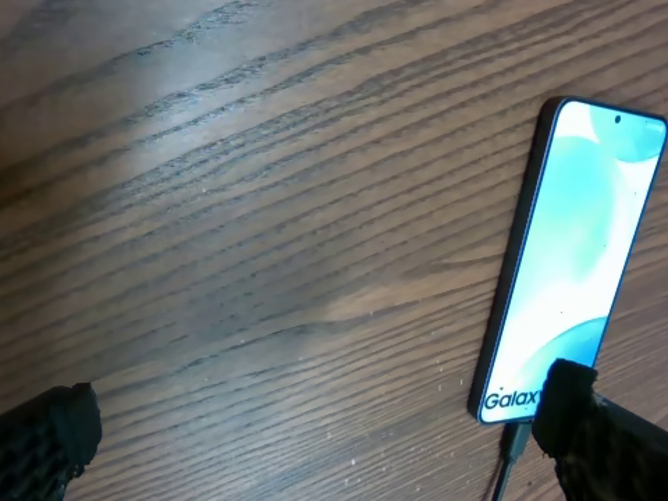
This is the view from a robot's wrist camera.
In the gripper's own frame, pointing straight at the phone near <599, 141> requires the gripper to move up.
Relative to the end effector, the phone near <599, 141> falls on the right.
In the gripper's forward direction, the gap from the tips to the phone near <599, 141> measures 12.8cm.
